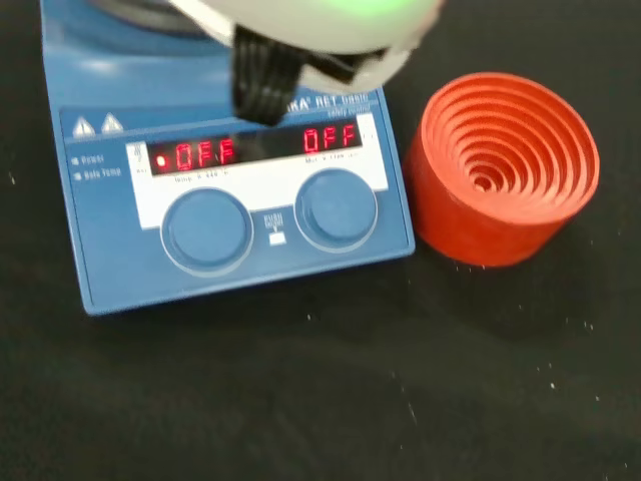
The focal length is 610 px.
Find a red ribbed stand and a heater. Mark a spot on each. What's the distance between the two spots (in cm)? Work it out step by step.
Red ribbed stand: pixel (506, 166), depth: about 35.1 cm
Heater: pixel (231, 200), depth: about 28.6 cm
Offset across the image: about 14.9 cm
Depth offset = 35.1 - 28.6 = 6.5 cm
Straight-line distance = sqrt(offset across the image^2 + depth offset^2) = sqrt(14.9^2 + 6.5^2) = 16.3 cm
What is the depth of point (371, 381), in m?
0.30
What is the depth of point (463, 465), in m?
0.29
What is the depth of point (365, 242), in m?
0.30
